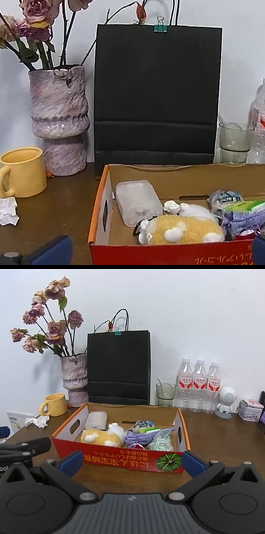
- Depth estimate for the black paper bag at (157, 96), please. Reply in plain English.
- Close to 57.0 cm.
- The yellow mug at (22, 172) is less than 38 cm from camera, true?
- No.
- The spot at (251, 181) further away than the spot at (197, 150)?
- No.
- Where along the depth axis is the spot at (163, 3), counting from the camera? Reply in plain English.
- 62.0 cm or so.
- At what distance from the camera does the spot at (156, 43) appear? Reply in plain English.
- About 55.0 cm.
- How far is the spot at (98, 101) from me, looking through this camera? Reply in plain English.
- It's roughly 57.7 cm from the lens.
